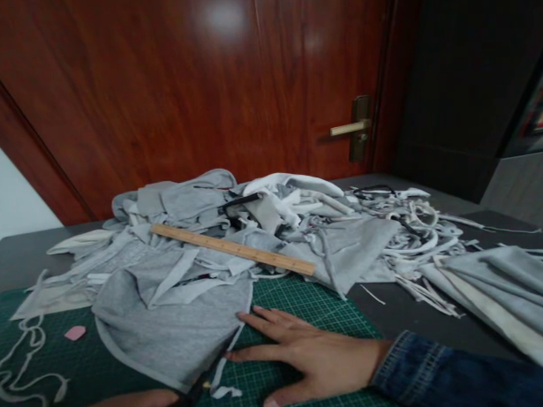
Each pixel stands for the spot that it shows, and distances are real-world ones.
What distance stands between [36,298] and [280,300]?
1.348 ft

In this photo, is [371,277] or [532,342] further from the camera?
[371,277]

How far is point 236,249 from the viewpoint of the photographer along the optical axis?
1.494 ft

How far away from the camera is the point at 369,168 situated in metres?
0.951

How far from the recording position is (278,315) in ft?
1.154

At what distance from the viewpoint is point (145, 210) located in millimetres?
549

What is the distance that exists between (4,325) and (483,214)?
902mm

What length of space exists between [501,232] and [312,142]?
54.5 cm

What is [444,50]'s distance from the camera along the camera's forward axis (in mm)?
759

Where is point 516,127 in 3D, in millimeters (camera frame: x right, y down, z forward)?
(484, -194, 625)

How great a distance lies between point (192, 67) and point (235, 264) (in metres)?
0.626

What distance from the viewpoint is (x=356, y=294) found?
40.4 centimetres

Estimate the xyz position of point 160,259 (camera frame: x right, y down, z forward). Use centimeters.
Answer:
(-19.1, 12.9, 45.2)

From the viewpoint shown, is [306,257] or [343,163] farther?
[343,163]

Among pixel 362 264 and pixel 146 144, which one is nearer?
pixel 362 264

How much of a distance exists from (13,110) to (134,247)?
508 mm

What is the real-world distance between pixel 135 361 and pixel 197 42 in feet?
2.719

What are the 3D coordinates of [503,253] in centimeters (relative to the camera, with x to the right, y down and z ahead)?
(34.5, 10.3, 42.9)

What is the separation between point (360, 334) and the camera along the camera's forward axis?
0.328 metres

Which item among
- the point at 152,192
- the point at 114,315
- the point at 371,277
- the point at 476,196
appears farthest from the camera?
the point at 476,196

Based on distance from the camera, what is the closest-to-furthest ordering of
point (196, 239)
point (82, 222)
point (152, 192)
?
1. point (196, 239)
2. point (152, 192)
3. point (82, 222)

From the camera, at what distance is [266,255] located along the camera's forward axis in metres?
0.438

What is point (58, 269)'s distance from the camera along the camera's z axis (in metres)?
0.559
